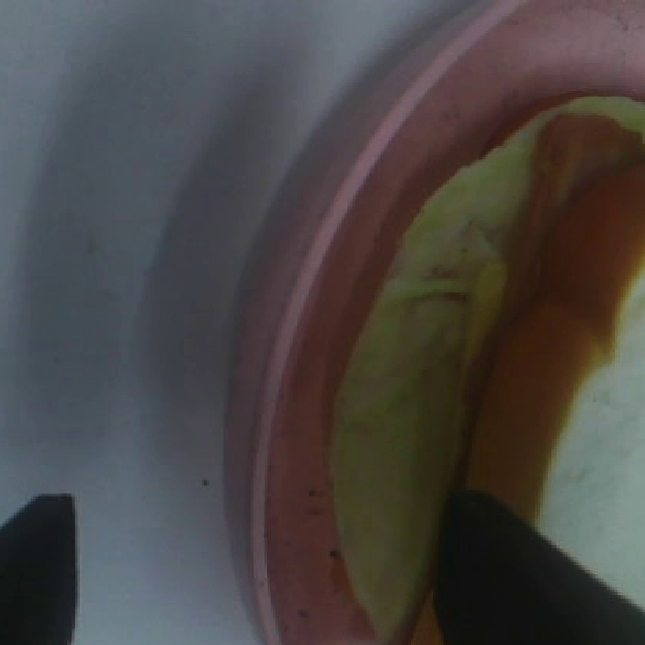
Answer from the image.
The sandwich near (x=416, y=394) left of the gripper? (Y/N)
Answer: N.
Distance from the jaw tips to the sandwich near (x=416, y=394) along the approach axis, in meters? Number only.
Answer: 0.046
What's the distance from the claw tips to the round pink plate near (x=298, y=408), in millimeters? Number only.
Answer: 49
